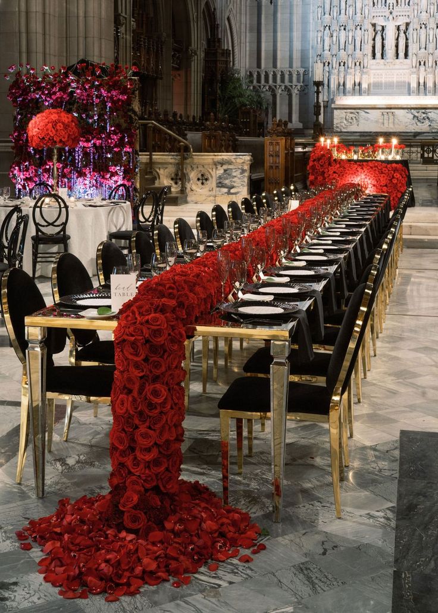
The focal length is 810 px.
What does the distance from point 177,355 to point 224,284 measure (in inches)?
28.6

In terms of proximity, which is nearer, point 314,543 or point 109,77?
point 314,543

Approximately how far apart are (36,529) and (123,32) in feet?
50.1

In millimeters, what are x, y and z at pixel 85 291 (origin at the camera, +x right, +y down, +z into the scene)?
(-696, -79, 4230)

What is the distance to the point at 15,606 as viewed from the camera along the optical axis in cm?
262

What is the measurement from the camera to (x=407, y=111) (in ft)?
85.1

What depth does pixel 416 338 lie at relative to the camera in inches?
254

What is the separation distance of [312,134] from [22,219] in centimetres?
2086

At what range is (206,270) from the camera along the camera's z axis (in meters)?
3.46

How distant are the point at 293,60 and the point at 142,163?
14893 millimetres

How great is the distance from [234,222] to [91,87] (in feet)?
20.8

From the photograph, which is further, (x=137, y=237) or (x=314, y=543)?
(x=137, y=237)

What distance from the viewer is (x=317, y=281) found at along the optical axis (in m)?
4.43

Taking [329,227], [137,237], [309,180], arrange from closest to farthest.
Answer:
[137,237] → [329,227] → [309,180]

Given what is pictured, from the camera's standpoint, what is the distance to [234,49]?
27.0 meters

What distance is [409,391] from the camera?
508cm

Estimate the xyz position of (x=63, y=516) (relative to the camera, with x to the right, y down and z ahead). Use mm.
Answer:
(-590, 795, 3080)

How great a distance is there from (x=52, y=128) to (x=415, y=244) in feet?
19.1

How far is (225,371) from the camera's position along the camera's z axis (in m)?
5.49

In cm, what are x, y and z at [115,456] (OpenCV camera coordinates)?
(-38, 55, 297)

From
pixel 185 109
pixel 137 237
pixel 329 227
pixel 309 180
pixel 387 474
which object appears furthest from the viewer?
pixel 185 109

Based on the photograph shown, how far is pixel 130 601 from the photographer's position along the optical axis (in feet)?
8.73

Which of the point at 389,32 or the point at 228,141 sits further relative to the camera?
the point at 389,32
